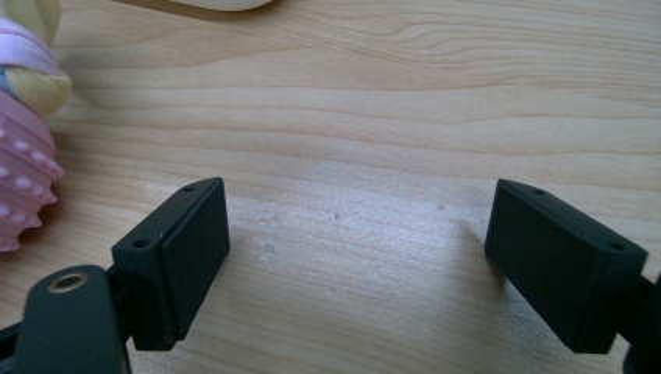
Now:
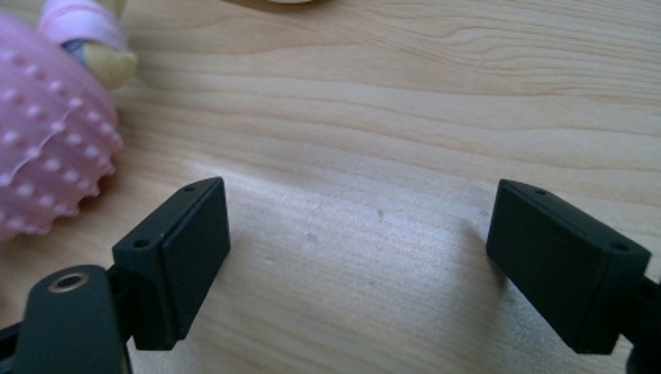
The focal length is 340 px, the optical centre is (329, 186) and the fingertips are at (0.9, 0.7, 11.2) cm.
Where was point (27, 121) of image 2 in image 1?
out of view
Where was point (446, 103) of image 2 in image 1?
[398, 101]
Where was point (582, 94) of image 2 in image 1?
[529, 82]
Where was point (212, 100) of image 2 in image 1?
[161, 116]
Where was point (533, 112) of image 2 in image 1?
[484, 104]
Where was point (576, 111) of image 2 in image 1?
[524, 99]
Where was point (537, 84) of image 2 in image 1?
[485, 76]
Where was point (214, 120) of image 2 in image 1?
[164, 137]
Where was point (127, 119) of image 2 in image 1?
[70, 142]
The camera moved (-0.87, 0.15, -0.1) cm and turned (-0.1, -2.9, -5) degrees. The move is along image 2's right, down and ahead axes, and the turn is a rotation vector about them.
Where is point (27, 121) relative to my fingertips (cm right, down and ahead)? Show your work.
Match in image 1: out of view, so can't triangulate
Depth by eye ≈ 7.6 cm
Right of the camera = (x - centre x) * depth / focal length = (27 - 329) * 7.6 / 340 = -6.8 cm
Down from the camera = (y - centre y) * depth / focal length = (121 - 186) * 7.6 / 340 = -1.5 cm
From the fingertips = (right, down, depth) - fingertips = (-6.8, -1.5, 7.6) - (0.9, 0.7, 11.2) = (-7.7, -2.2, -3.6) cm
Would closing now pinch that exact spot? no
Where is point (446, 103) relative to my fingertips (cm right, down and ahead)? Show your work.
Match in image 1: (398, 101)
Lens distortion: small
Without the rotation = (398, 101) rotated by (0.1, 2.9, 5) degrees = (423, 107)
Disparity in x = 423 - 446 = -23 px
Pixels from centre = 423 - 329 = 94 px
Depth = (focal length * move right - pixels from centre * move ahead) / disparity = (340 * (-0.87) - 94 * (-0.1)) / (-23) = (-295.8 - (-9.4)) / (-23) = -286.4 / (-23) = 12.5 cm
Right of the camera = (x - centre x) * depth / focal length = (446 - 329) * 12.5 / 340 = 4.3 cm
Down from the camera = (y - centre y) * depth / focal length = (103 - 186) * 12.5 / 340 = -3.1 cm
From the fingertips = (right, down, depth) - fingertips = (4.3, -3.1, 12.5) - (0.9, 0.7, 11.2) = (3.4, -3.8, 1.3) cm
Would closing now pinch that exact spot? no
